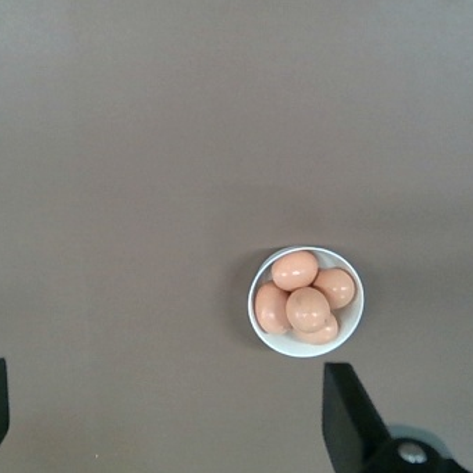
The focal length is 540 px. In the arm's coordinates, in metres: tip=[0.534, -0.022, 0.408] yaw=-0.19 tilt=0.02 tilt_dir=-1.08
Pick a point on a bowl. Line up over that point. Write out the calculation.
Bowl: pixel (283, 343)
Where the gripper would land: (185, 183)
Offset right in the image ≈ 0.097 m
Offset up in the image ≈ -0.162 m
Image right, in the arm's axes = (cos(yaw), sin(yaw)) = (cos(-0.19), sin(-0.19)) = (0.982, -0.189)
Image up, in the arm's axes = (-sin(yaw), cos(yaw)) = (0.189, 0.982)
Move = offset right · image right + offset up · image up = 0.097 · (0.982, -0.189) + (-0.162) · (0.189, 0.982) = (0.065, -0.177) m
Goal = tip + move = (0.534, -0.022) + (0.065, -0.177) = (0.599, -0.199) m
Distance to move = √(0.065² + (-0.177)²) = 0.189 m
Already lined up (within 0.02 m)? 0.189 ≥ 0.02, so no
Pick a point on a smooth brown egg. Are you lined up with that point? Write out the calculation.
Smooth brown egg: pixel (328, 334)
Where the gripper would land: (185, 183)
Offset right in the image ≈ 0.141 m
Offset up in the image ≈ -0.150 m
Image right, in the arm's axes = (cos(yaw), sin(yaw)) = (cos(-0.19), sin(-0.19)) = (0.982, -0.189)
Image up, in the arm's axes = (-sin(yaw), cos(yaw)) = (0.189, 0.982)
Move = offset right · image right + offset up · image up = 0.141 · (0.982, -0.189) + (-0.150) · (0.189, 0.982) = (0.110, -0.174) m
Goal = tip + move = (0.534, -0.022) + (0.110, -0.174) = (0.644, -0.196) m
Distance to move = √(0.110² + (-0.174)²) = 0.206 m
Lined up (within 0.02 m)? 0.206 ≥ 0.02, so no
